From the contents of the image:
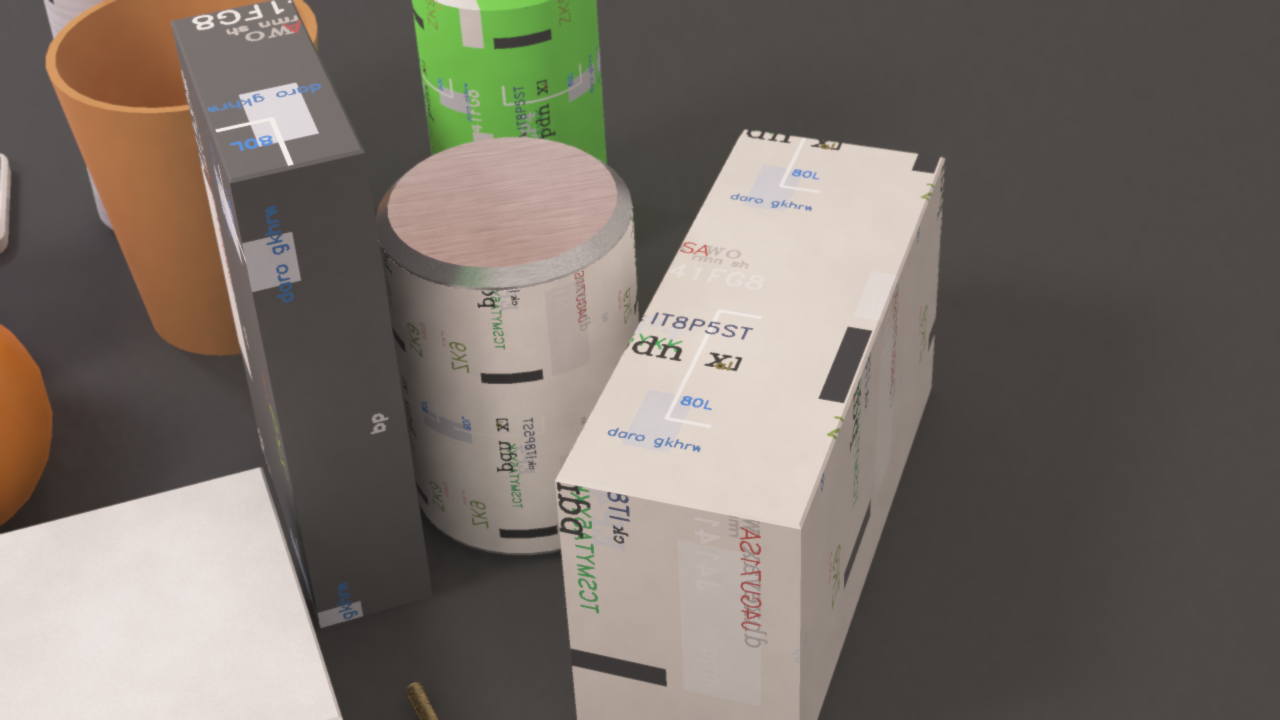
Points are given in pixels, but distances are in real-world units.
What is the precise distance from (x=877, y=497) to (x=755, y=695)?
0.298ft

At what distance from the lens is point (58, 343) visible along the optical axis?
71.5cm

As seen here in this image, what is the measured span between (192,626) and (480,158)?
16.0cm

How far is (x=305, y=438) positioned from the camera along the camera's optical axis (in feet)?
1.822

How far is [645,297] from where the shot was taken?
2.366 feet

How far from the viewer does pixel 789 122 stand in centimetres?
80.8

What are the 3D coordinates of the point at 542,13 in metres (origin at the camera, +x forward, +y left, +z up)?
(0.665, 0.032, 0.114)

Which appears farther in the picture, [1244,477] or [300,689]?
[1244,477]

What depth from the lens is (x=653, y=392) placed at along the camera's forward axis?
1.752 feet

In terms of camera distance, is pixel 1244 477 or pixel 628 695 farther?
pixel 1244 477

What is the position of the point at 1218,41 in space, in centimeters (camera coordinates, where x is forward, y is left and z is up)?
(84.3, -24.2, 13.3)

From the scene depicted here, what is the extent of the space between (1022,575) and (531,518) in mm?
149

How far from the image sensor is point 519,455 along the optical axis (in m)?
0.589

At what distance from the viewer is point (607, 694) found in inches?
21.84

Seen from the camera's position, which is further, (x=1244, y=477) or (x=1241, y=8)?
(x=1241, y=8)

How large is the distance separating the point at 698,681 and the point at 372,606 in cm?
11.5

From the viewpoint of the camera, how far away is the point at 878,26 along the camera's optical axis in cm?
86.5

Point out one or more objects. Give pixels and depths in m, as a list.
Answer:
- box (307, 303): 0.529 m
